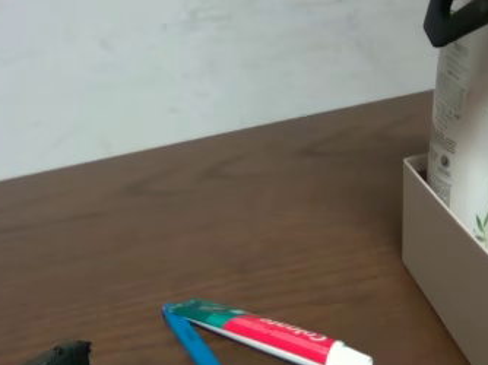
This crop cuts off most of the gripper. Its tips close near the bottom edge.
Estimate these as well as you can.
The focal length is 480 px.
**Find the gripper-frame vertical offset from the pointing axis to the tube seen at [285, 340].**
Down by 5.5 inches

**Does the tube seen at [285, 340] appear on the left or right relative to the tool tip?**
Left

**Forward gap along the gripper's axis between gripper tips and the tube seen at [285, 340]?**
~6.1 inches

